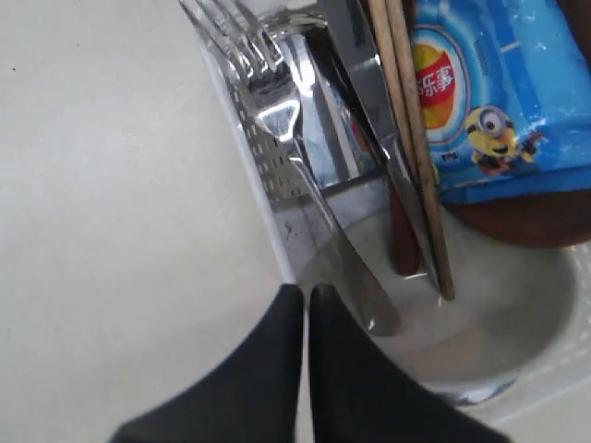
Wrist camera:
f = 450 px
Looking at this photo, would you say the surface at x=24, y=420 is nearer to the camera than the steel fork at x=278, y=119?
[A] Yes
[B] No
[B]
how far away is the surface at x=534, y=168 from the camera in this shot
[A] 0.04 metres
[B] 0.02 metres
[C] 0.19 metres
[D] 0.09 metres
[C]
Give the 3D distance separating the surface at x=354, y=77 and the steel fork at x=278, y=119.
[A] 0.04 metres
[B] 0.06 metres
[A]
